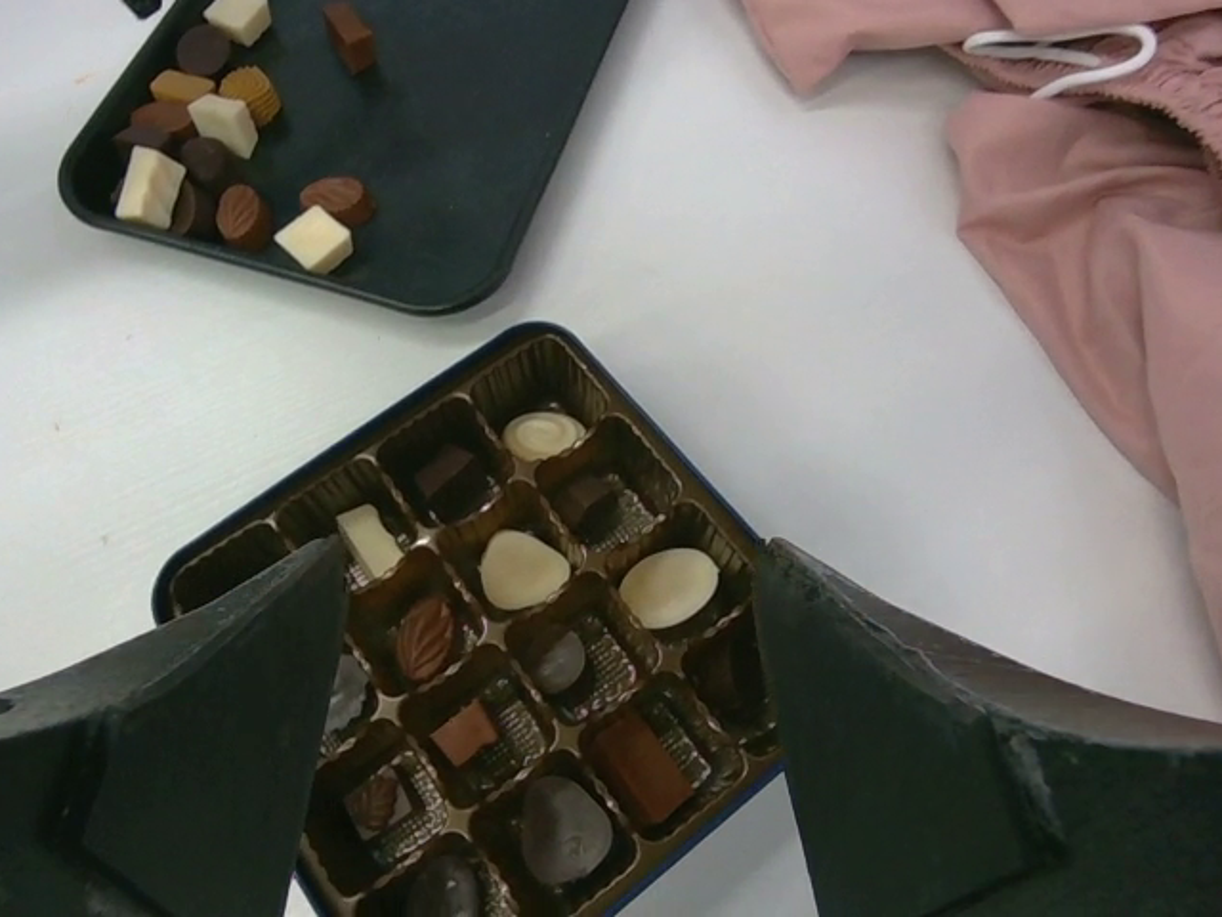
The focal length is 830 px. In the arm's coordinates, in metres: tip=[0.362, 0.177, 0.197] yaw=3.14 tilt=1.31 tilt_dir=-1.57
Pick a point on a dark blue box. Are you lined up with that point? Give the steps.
Dark blue box: at (186, 574)
Spot straight below the gripper: (560, 692)
Gap right in the picture ≈ -0.132 m
Gap up in the picture ≈ 0.037 m
Picture right, in the arm's axes = (cos(yaw), sin(yaw)) = (cos(3.14), sin(3.14)) = (-1.000, 0.002)
Picture up, in the arm's axes = (-sin(yaw), cos(yaw)) = (-0.002, -1.000)
Move = gap right × picture right + gap up × picture up = -0.132 × (-1.000, 0.002) + 0.037 × (-0.002, -1.000) = (0.132, -0.037) m
New position = tip + move = (0.362, 0.177) + (0.132, -0.037) = (0.494, 0.140) m
Distance to move = √(0.132² + (-0.037)²) = 0.137 m
Lined up (within 0.02 m)? 0.137 ≥ 0.02, so no
